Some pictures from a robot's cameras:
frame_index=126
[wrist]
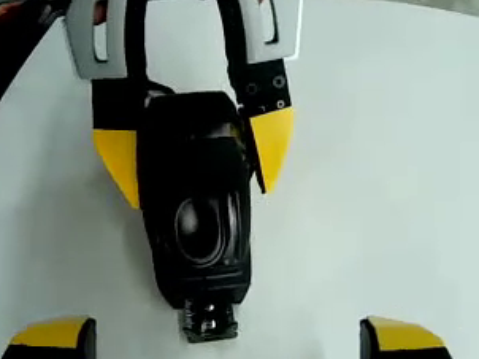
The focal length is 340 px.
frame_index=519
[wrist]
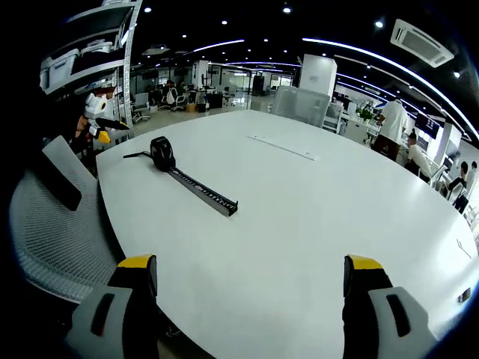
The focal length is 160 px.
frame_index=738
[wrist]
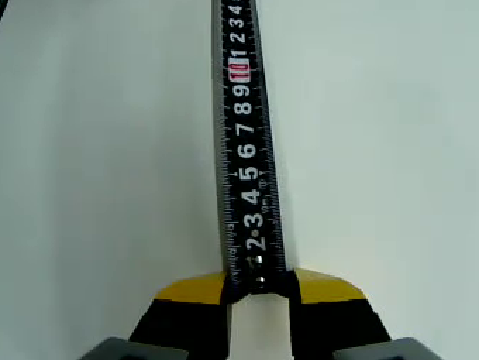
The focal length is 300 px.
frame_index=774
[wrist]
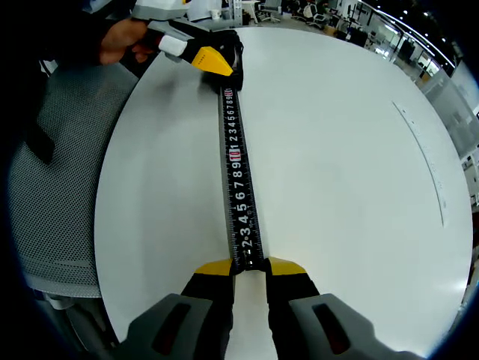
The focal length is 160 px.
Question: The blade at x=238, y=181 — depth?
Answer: Estimated at 134 millimeters.

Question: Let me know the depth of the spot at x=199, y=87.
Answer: I'd say 210 millimeters.

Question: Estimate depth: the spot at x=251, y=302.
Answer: 112 millimeters.

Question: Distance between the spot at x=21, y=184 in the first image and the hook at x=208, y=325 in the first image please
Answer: The distance is about 171 millimeters.

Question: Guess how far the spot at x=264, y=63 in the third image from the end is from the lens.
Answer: Maybe 5148 millimeters.

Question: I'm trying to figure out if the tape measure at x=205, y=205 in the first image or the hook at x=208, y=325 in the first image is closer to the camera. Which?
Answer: The tape measure is closest.

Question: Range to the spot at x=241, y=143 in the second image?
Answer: The depth is 600 millimeters.

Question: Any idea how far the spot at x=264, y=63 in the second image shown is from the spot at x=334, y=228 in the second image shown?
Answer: That's roughly 7043 millimeters.

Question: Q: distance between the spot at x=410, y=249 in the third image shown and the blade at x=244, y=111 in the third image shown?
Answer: I get 108 millimeters.

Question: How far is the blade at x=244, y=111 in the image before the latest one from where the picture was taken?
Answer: Looks like 130 millimeters.

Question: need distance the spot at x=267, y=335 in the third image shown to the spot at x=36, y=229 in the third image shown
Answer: I get 137 millimeters.

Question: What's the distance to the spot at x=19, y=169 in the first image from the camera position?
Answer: The camera is 220 millimeters from the spot at x=19, y=169 in the first image.

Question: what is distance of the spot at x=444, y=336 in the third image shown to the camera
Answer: Roughly 123 millimeters.

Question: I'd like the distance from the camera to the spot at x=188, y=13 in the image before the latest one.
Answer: Estimated at 155 millimeters.

